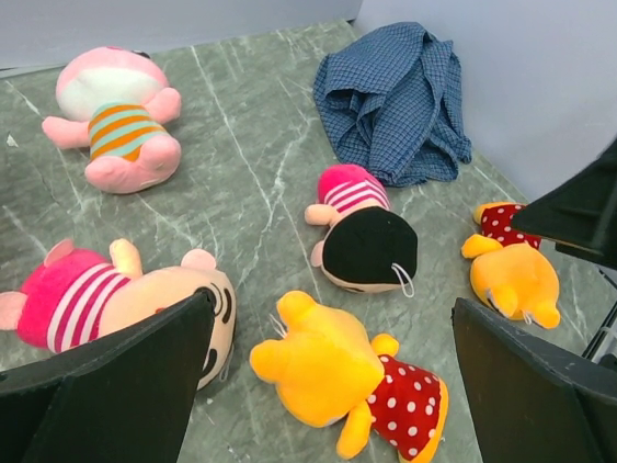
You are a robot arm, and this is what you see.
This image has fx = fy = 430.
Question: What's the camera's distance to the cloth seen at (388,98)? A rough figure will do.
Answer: Its depth is about 62 centimetres.

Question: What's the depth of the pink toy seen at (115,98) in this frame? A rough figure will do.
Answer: The depth is 45 centimetres.

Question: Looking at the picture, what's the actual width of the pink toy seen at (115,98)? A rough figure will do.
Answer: Somewhere near 16 centimetres.

